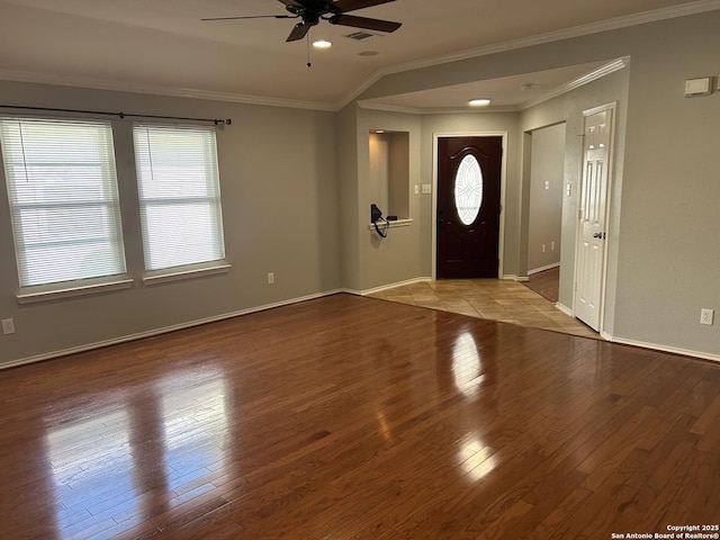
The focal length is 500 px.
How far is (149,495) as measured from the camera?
2.38 meters

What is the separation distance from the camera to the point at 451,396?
11.1ft

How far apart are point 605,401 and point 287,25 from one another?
3.60m

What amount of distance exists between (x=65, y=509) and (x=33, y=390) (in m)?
1.76

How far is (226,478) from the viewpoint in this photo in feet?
8.21

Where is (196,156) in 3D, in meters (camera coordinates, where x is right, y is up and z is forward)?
(-1.72, 1.19, 5.21)

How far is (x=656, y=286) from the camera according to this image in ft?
13.3

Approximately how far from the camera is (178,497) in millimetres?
2357

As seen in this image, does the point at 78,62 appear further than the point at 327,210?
No

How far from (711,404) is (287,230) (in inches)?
176

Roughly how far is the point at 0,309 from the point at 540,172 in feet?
21.9

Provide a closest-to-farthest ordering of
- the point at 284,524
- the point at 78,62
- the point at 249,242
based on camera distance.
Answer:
1. the point at 284,524
2. the point at 78,62
3. the point at 249,242

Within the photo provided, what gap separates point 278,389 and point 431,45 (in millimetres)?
3356

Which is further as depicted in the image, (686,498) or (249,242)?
(249,242)

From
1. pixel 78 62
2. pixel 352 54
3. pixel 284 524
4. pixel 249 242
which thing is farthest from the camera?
pixel 249 242

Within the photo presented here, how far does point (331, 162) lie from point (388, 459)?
4.54 meters

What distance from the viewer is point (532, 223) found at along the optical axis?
729 cm

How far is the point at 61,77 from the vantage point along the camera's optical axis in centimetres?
420

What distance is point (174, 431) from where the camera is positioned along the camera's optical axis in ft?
9.91

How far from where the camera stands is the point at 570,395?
3350 millimetres

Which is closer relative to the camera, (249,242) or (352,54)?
(352,54)

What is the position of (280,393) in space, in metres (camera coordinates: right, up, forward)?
(-0.56, -0.88, 3.53)

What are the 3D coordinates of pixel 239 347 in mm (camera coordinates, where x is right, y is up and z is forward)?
(-1123, -716, 4605)
